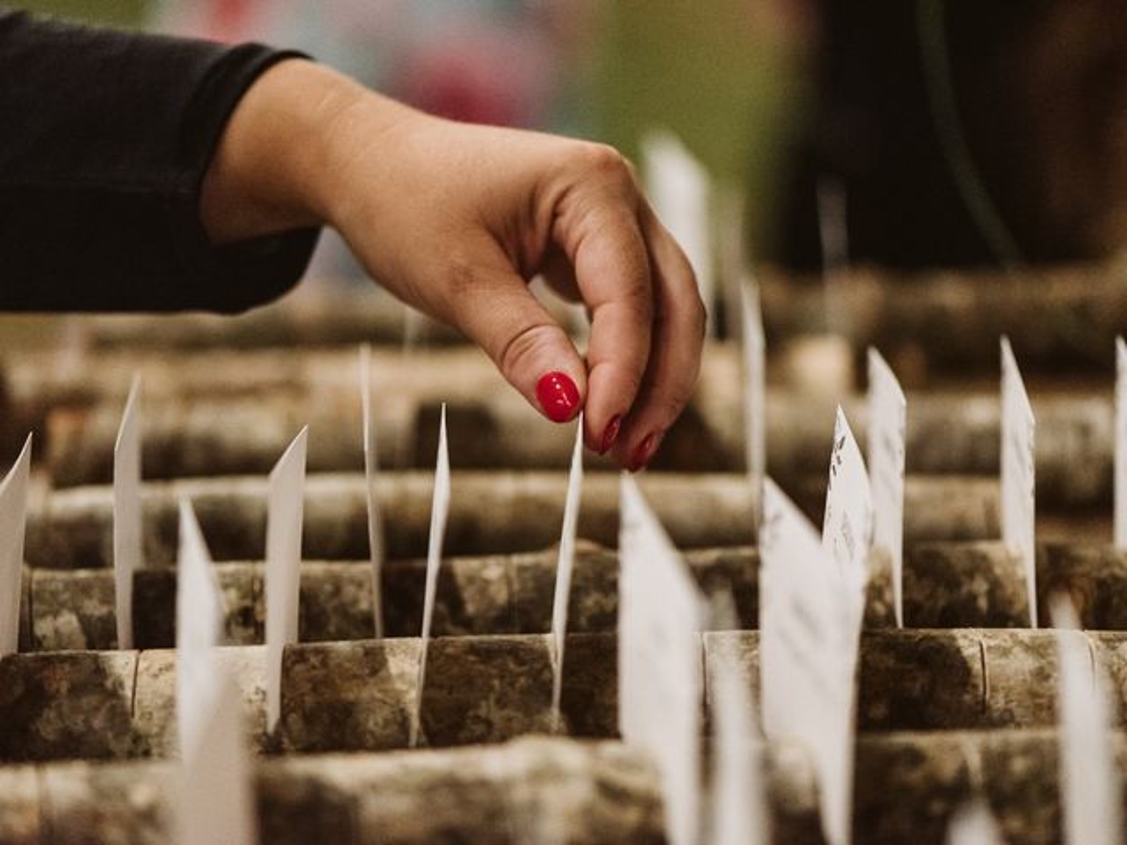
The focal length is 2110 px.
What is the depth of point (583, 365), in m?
0.678
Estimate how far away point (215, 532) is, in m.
0.745
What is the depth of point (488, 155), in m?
0.712
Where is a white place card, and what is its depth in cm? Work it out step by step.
Location: (434, 565)
Endpoints: (412, 745), (444, 404)
Span in pixels = sqrt((444 - 412)^2 + (745 - 404)^2) = 342 px
True span: about 9.5 cm
Depth = focal length * true span / span in pixels = 2110 * 9.5 / 342 = 58.6 cm
